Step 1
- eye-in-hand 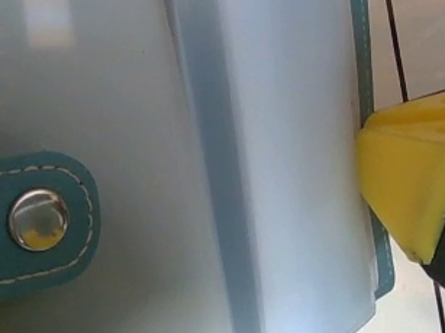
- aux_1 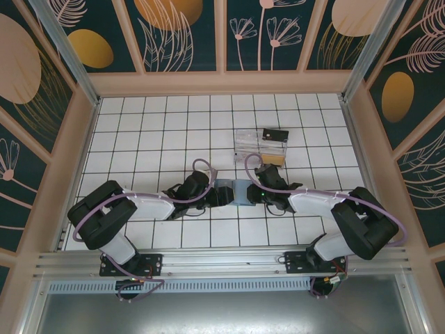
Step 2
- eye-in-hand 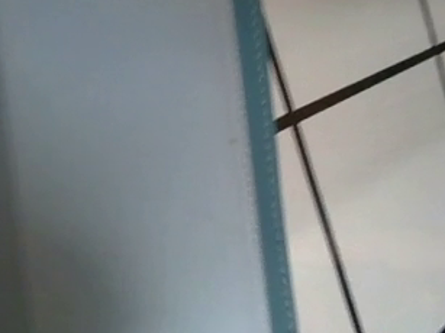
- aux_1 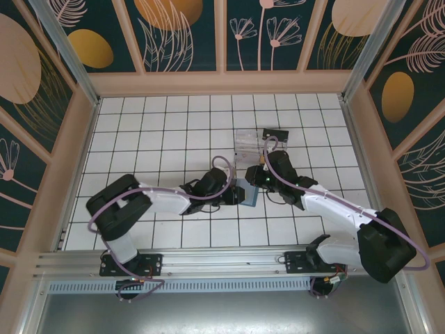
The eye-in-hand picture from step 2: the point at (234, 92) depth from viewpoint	0.14 metres
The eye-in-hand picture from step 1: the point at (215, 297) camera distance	0.12 metres
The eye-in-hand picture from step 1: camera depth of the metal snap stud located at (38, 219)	0.09 metres
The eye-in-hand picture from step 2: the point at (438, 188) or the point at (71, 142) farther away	the point at (438, 188)
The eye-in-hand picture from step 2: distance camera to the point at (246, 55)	0.14 metres
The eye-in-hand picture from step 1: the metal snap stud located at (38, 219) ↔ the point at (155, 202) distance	0.03 metres
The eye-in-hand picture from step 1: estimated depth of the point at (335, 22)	0.16 metres
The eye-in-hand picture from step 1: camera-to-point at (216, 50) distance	0.12 metres
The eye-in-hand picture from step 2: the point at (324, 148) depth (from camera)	0.18 metres
